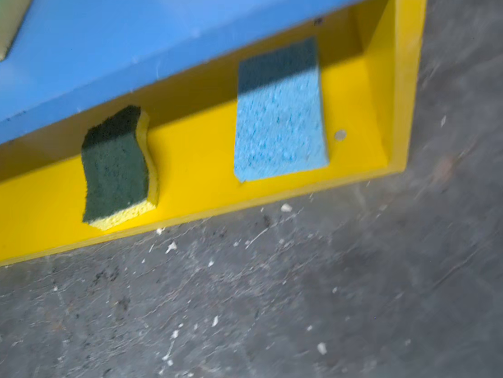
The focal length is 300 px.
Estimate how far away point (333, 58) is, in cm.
27.3
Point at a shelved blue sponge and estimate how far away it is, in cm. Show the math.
Position in the image: (279, 115)
Edge pixels: (237, 113), (322, 105)
Size in the image = √((322 - 237)² + (113 - 105)²) = 85 px
Actual size ≈ 7.5 cm
Distance from the camera = focal length · actual size / size in the image = 300 · 7.5 / 85 = 26.5 cm
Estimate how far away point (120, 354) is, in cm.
25.6
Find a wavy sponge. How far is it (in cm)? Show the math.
Position in the image: (116, 159)
Edge pixels: (118, 112), (120, 223)
Size in the image = √((120 - 118)² + (223 - 112)²) = 111 px
Actual size ≈ 10.9 cm
Distance from the camera = focal length · actual size / size in the image = 300 · 10.9 / 111 = 29.5 cm
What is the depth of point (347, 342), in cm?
20.2
